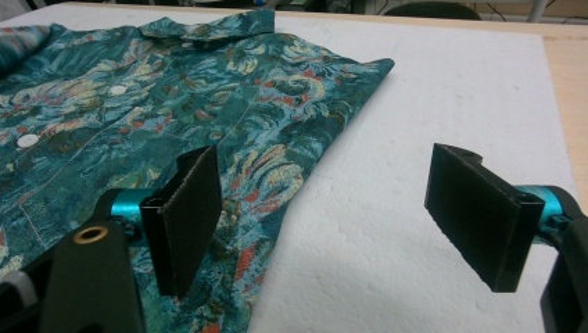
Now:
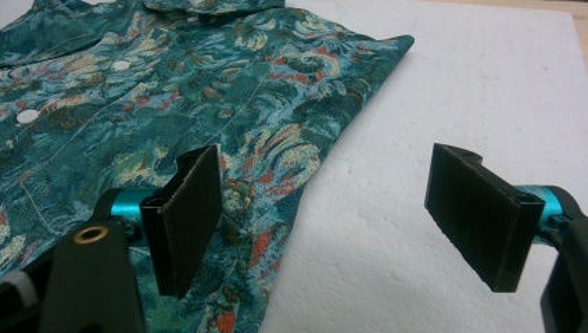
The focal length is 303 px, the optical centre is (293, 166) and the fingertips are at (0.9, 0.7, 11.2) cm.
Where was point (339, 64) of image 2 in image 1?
[323, 86]
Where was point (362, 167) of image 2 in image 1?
[344, 184]
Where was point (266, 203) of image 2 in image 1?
[251, 220]
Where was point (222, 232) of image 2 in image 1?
[210, 248]
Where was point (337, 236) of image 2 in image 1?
[318, 250]
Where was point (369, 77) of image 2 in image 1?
[351, 99]
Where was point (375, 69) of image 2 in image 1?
[357, 91]
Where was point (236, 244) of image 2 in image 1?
[222, 260]
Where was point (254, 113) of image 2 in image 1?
[243, 134]
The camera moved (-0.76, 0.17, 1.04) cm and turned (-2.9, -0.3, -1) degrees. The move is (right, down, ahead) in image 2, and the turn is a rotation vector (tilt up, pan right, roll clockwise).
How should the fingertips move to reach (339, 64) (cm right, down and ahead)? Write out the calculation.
In image 1: (323, 86)
Lens distortion: small
With the camera's turn undone = (323, 86) rotated by (2.9, 0.3, 1) degrees = (327, 70)
Disparity in x = 327 - 339 = -12 px
Pixels from centre = 327 - 293 = 34 px
Depth = (focal length * move right - pixels from centre * move ahead) / disparity = (303 * (-0.76) - 34 * 1.04) / (-12) = (-230.28 - 35.36) / (-12) = -265.64 / (-12) = 22.1 cm
Right of the camera = (x - centre x) * depth / focal length = (339 - 293) * 22.1 / 303 = 3.4 cm
Down from the camera = (y - centre y) * depth / focal length = (64 - 166) * 22.1 / 303 = -7.4 cm
From the fingertips = (right, down, depth) - fingertips = (3.4, -7.4, 22.1) - (0.9, 0.7, 11.2) = (2.5, -8.1, 10.9) cm
Between the fingers? no
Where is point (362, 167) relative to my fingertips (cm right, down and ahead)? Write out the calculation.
In image 1: (344, 184)
Lens distortion: small
With the camera's turn undone = (344, 184) rotated by (2.9, 0.3, 1) degrees = (345, 170)
Disparity in x = 345 - 362 = -17 px
Pixels from centre = 345 - 293 = 52 px
Depth = (focal length * move right - pixels from centre * move ahead) / disparity = (303 * (-0.76) - 52 * 1.04) / (-17) = (-230.28 - 54.08) / (-17) = -284.36 / (-17) = 16.7 cm
Right of the camera = (x - centre x) * depth / focal length = (362 - 293) * 16.7 / 303 = 3.8 cm
Down from the camera = (y - centre y) * depth / focal length = (167 - 166) * 16.7 / 303 = 0.1 cm
From the fingertips = (right, down, depth) - fingertips = (3.8, 0.1, 16.7) - (0.9, 0.7, 11.2) = (2.9, -0.6, 5.5) cm
Between the fingers? no
